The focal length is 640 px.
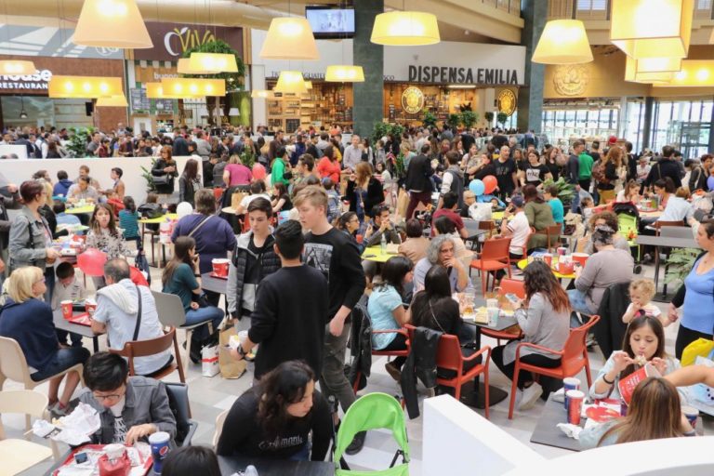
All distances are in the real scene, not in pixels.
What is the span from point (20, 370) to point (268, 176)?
683 centimetres

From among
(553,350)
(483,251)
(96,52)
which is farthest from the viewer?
(96,52)

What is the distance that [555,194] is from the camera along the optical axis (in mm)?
8461

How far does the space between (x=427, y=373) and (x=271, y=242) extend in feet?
4.91

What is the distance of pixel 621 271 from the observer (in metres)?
5.31

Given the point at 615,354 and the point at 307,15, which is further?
the point at 307,15

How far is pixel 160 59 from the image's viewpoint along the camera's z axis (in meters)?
21.3

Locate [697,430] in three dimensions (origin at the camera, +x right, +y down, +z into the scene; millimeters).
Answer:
(1594, 902, 3006)

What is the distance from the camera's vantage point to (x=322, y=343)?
3709mm

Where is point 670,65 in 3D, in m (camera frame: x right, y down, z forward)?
(2.13, -1.17, 4.37)

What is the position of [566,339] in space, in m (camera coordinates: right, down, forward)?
(1.51, 0.74, 4.64)

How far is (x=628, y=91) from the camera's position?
24.3 m

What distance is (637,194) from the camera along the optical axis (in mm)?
9539

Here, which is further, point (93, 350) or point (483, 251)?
point (483, 251)

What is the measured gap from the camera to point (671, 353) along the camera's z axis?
19.5ft

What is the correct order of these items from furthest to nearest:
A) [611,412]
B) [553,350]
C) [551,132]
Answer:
[551,132]
[553,350]
[611,412]

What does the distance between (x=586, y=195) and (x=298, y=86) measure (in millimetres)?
5283

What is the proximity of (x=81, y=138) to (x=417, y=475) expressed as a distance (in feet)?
39.1

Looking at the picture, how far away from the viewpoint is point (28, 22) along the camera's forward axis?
12.8 meters

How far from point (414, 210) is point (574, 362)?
18.0 ft

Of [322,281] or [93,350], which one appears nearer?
[322,281]

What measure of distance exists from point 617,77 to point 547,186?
17438mm

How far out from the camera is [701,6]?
20125 mm
